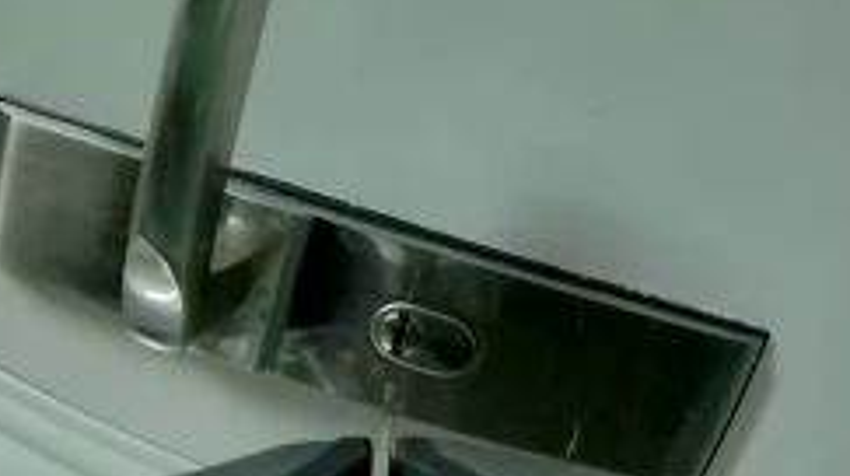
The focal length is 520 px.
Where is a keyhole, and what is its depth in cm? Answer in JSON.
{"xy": [425, 344], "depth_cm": 17.6}
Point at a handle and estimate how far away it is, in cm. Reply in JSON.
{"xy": [211, 85], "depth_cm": 11.9}
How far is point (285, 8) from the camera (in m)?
0.181
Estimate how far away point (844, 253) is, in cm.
16.5
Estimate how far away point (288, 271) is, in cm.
17.7
